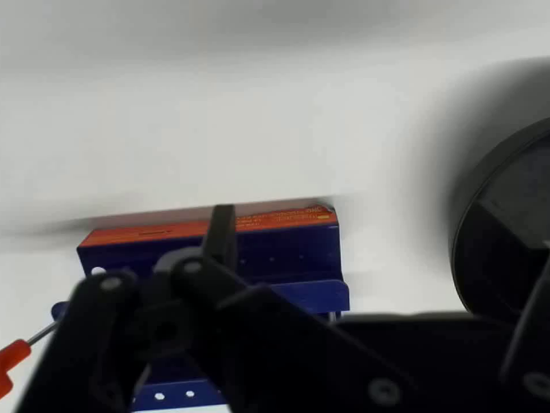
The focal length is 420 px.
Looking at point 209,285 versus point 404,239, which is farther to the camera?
point 404,239

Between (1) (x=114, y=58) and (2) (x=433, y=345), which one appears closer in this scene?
(2) (x=433, y=345)

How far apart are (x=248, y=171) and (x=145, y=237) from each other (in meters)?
0.080

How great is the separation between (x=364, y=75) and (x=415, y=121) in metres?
0.045

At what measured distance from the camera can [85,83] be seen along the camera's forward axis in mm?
265

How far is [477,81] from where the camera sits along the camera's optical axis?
257mm

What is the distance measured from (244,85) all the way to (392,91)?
0.093 metres

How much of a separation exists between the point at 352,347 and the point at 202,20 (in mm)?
230

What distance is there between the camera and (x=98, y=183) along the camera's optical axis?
28.7 cm

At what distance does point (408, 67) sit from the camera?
10.07 inches

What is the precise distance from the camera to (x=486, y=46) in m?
0.250

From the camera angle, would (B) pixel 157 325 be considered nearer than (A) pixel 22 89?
Yes

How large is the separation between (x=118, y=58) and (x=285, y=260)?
0.162 metres

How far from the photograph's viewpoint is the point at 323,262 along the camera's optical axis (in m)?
0.276

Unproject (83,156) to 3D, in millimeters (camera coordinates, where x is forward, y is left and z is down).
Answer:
(281, 125, -32)

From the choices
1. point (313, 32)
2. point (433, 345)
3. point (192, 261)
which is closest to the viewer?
point (433, 345)

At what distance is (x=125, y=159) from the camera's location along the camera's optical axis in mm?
280

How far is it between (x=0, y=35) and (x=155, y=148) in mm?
109

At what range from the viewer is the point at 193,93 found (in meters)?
0.267

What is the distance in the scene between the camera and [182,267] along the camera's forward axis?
11.0 centimetres

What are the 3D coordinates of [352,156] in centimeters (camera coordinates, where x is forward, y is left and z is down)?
(27.7, -5.1, -3.3)

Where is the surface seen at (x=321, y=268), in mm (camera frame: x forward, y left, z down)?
(278, -31, 41)

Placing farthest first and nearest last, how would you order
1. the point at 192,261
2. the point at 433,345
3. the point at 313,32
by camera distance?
the point at 313,32 > the point at 192,261 > the point at 433,345
